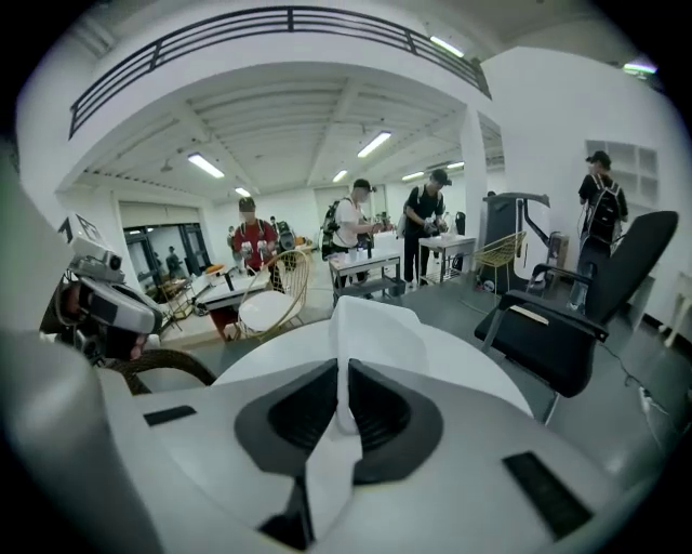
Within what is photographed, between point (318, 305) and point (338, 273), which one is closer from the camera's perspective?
point (338, 273)

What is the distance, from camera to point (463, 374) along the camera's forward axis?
0.637 feet

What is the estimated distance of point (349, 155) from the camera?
3614mm

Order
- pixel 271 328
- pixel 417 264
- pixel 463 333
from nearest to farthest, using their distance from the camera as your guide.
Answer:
pixel 271 328, pixel 463 333, pixel 417 264

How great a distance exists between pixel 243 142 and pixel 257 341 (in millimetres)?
3210

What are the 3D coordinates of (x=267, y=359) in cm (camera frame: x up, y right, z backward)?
(-16.1, -15.7, -29.9)

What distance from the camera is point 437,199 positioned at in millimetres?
1874

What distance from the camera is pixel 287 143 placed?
8.355 feet

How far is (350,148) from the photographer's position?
3250 mm

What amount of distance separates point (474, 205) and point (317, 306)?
8.907ft

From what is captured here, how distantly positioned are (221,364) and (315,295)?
189.2 centimetres

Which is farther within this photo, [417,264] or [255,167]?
[255,167]

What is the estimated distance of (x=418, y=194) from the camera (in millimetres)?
1885

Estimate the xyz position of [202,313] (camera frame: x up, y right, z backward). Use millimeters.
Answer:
(-606, -2682, -2502)

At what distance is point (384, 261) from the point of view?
1.590m

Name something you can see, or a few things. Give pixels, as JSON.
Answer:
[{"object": "crumpled white tissue", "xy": [372, 331]}]

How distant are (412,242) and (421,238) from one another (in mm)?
170

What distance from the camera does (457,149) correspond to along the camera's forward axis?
3.260 meters
